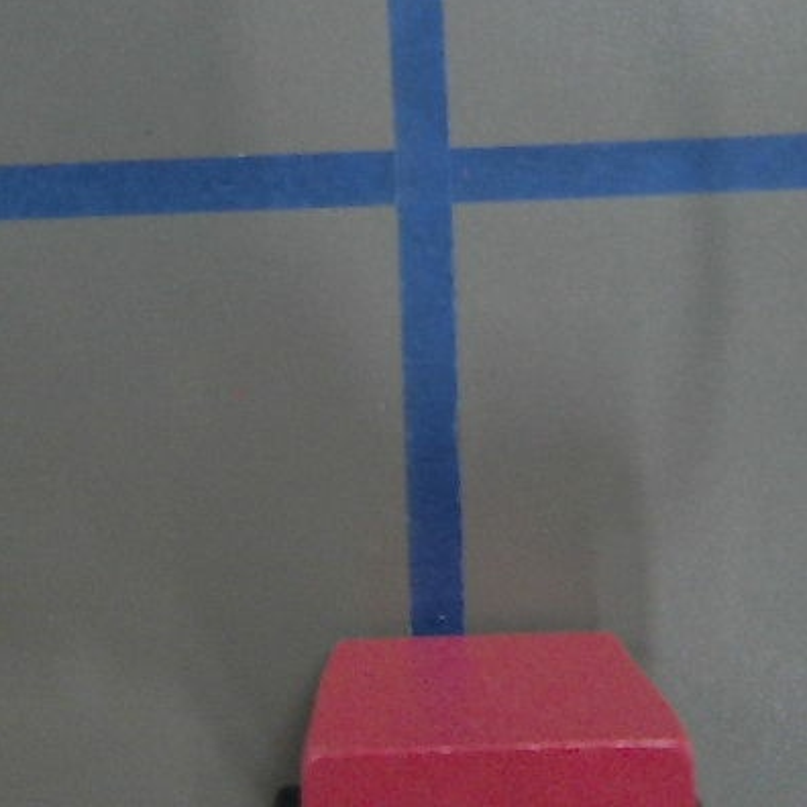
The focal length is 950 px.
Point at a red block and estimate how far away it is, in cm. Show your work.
Pixel: (496, 720)
Edge pixels: (312, 720), (677, 720)
Size in pixels = 677 - 312 = 365 px
Actual size ≈ 5.0 cm
Depth = focal length × actual size / size in pixels = 950 × 5.0 / 365 = 13.0 cm
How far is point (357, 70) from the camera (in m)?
0.17
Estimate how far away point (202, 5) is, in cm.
17.5
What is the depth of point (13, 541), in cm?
17.7
